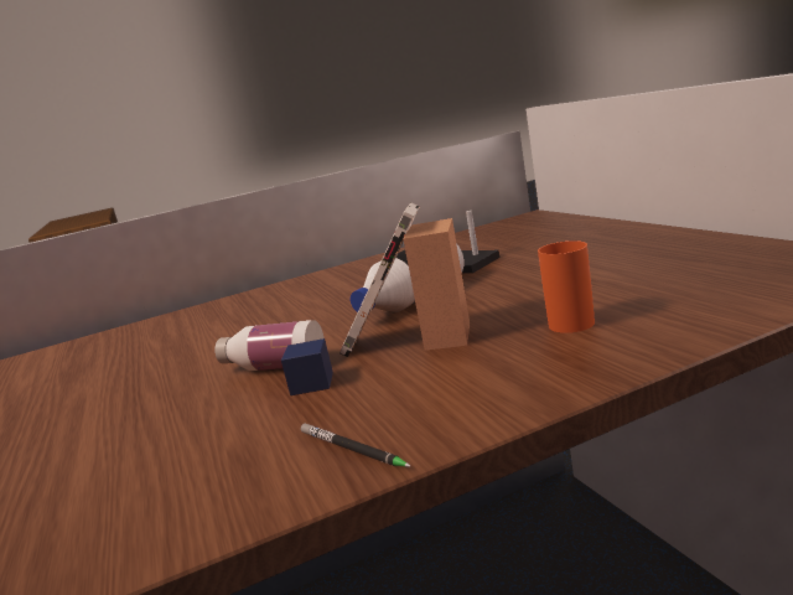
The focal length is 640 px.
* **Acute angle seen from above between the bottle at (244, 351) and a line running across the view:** 15°
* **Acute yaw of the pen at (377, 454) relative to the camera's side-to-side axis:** 45°
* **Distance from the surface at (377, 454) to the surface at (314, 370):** 16.7 centimetres
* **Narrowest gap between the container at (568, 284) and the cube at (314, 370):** 23.3 centimetres
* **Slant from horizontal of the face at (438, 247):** 90°
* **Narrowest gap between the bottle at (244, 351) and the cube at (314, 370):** 1.0 centimetres
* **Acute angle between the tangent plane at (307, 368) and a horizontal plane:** 90°
